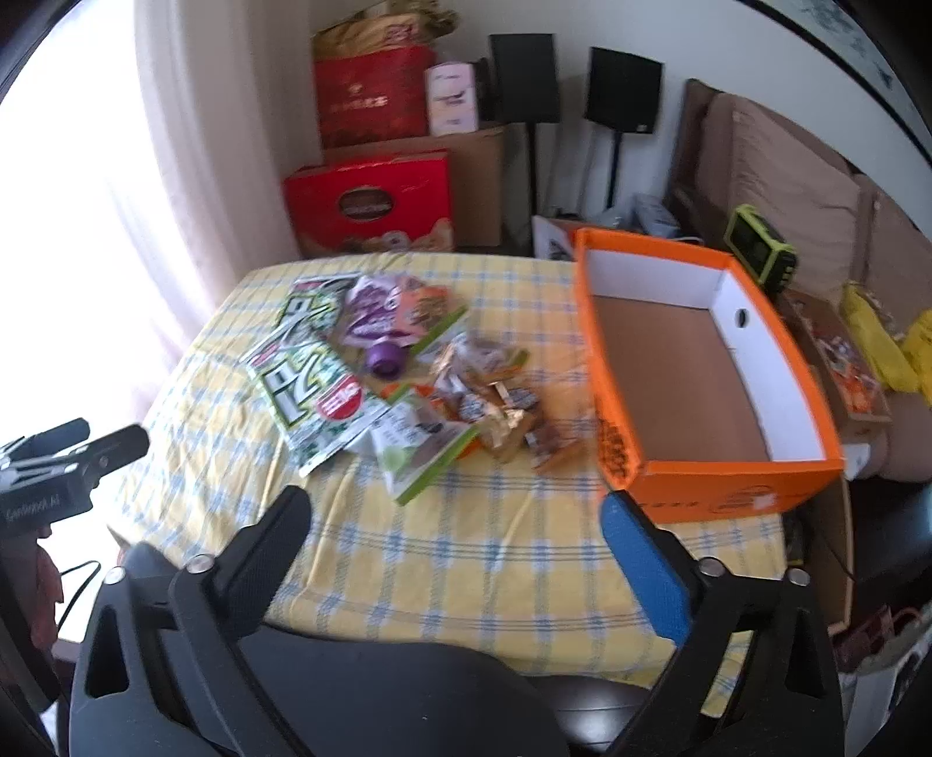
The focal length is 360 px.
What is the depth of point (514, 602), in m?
0.173
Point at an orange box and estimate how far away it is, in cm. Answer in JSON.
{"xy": [713, 418], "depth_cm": 24.0}
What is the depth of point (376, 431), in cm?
21.6
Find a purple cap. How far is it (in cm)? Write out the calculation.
Position in the image: (386, 358)
Edge pixels: (365, 361), (406, 361)
Apparent size = 406 - 365 = 41 px
Real size ≈ 3.2 cm
Depth = focal length × real size / apparent size = 360 × 3.2 / 41 = 28.1 cm
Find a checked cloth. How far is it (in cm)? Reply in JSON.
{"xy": [500, 563], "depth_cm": 19.0}
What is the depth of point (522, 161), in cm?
84.3
